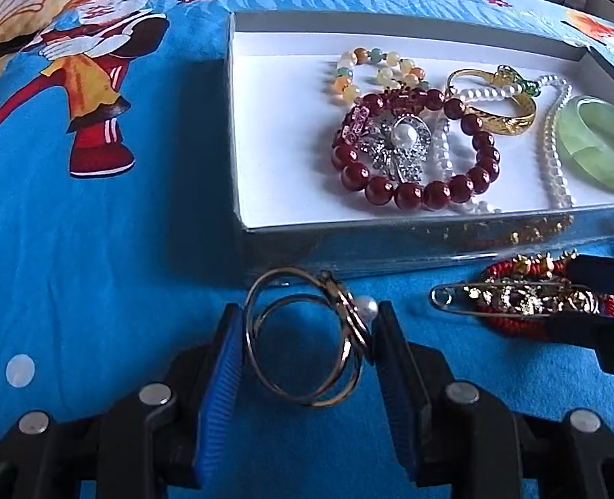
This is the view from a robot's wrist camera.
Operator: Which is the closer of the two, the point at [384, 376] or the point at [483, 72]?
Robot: The point at [384, 376].
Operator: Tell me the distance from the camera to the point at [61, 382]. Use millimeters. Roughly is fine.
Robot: 115 mm.
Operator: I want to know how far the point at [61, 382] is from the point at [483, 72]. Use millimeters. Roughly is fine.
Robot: 280 mm.
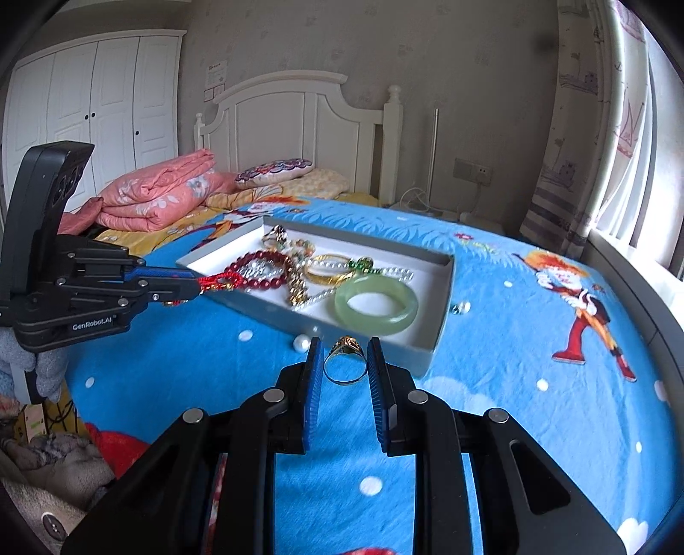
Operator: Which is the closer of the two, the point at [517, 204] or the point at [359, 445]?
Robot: The point at [359, 445].
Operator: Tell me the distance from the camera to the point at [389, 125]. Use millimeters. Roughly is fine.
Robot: 1016 mm.
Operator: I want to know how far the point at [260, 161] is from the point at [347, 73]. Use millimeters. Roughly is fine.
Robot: 743 mm.
